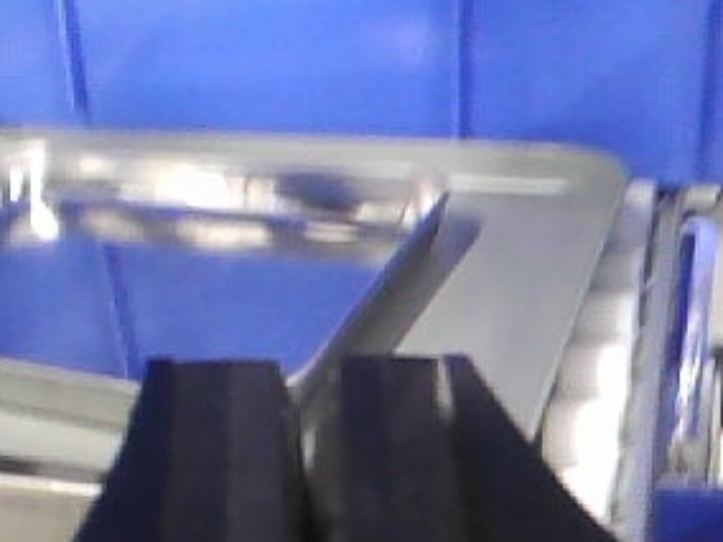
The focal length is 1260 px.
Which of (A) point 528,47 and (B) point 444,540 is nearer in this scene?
(B) point 444,540

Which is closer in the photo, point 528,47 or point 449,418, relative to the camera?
point 449,418

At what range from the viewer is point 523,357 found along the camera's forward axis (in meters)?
0.422

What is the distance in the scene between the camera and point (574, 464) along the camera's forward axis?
39.4 centimetres

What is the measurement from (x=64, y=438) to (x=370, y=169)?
20.9cm

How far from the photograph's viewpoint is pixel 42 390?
388 millimetres

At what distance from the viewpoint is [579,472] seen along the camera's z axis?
385mm

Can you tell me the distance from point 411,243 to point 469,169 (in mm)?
90

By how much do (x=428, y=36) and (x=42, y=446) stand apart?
25.0 centimetres

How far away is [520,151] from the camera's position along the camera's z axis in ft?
1.780

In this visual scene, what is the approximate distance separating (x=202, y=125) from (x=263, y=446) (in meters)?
0.491

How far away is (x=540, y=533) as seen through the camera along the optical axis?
9.1 cm

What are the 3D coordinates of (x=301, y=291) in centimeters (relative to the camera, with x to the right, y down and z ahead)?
(-2.3, 0.8, 48.4)

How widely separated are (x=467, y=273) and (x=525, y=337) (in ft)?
0.161

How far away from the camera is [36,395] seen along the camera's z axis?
390mm

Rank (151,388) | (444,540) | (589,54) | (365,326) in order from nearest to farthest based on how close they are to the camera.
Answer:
(444,540), (151,388), (365,326), (589,54)

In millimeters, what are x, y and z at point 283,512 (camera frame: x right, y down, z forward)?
(-6, 18, 96)

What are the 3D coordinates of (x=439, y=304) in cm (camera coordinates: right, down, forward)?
(2.7, 1.1, 45.6)

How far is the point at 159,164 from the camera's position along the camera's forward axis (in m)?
0.570

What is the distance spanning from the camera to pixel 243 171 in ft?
1.826

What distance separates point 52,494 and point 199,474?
229mm

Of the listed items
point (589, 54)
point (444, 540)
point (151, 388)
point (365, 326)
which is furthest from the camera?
point (589, 54)

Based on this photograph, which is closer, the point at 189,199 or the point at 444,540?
the point at 444,540
